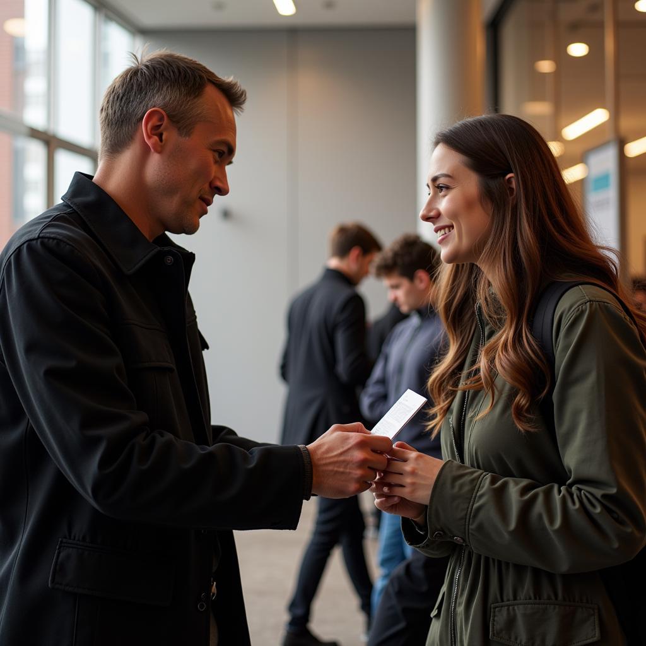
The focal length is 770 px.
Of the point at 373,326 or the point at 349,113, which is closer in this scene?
the point at 373,326

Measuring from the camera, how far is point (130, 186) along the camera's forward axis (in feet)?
5.44

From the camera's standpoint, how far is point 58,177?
6.39 metres

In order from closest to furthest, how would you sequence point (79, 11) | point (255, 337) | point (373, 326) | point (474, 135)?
point (474, 135) → point (373, 326) → point (79, 11) → point (255, 337)

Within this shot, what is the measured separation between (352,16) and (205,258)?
2929 millimetres

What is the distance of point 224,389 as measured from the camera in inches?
324

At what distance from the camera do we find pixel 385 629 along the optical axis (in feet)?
8.11

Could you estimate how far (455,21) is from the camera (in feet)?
18.6

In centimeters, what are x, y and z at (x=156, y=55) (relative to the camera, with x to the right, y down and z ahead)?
(-37, -60, 171)

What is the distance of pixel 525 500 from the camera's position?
4.74 feet

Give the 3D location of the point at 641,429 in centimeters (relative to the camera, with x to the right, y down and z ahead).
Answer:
(58, 19, 140)

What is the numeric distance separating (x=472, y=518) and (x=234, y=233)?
6.97 meters

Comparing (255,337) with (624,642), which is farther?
(255,337)

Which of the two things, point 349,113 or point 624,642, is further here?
point 349,113

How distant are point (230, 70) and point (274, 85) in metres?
0.49

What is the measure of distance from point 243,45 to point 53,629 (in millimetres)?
7752

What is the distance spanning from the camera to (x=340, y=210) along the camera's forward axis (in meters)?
8.27

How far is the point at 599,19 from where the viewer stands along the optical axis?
17.8ft

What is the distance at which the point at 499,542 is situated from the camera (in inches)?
57.1

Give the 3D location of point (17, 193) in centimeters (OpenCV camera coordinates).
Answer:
(-224, -95, 565)

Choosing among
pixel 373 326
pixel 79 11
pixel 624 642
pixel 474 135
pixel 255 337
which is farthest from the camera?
pixel 255 337

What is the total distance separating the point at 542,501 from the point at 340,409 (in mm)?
2843

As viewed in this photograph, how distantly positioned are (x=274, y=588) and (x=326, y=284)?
1.92 metres
